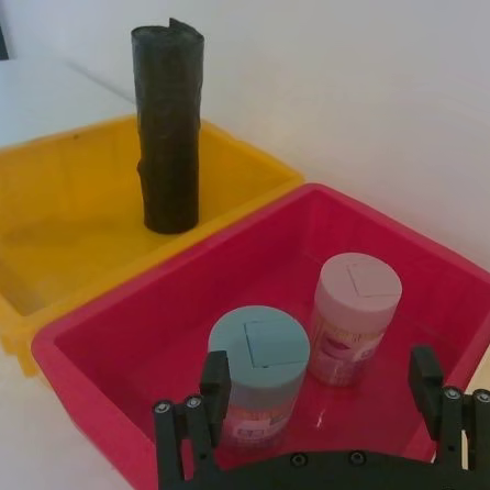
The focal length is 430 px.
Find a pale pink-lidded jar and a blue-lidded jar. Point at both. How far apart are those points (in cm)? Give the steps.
Pale pink-lidded jar: at (357, 313), depth ≈ 23.7 cm
Blue-lidded jar: at (257, 367), depth ≈ 19.5 cm
Difference in the image plane ≈ 5.4 cm
Depth difference = 23.7 − 19.5 = 4.2 cm
Straight-line distance = √(difference in the image plane² + depth difference²) = √(5.4² + 4.2²) = 6.8 cm
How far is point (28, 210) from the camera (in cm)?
34.3
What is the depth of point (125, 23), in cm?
47.9
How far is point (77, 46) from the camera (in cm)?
55.6
